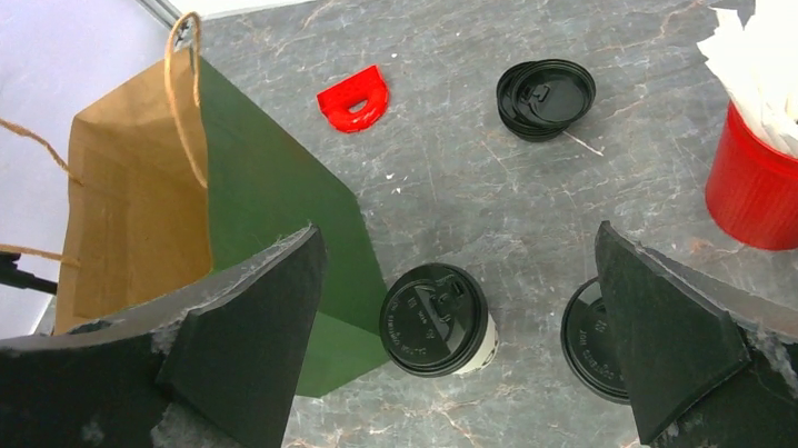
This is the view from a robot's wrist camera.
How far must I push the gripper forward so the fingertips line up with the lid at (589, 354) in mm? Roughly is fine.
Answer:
36
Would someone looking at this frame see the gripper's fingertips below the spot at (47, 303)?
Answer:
no
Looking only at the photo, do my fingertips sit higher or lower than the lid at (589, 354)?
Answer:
higher
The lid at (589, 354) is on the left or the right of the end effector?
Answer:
right
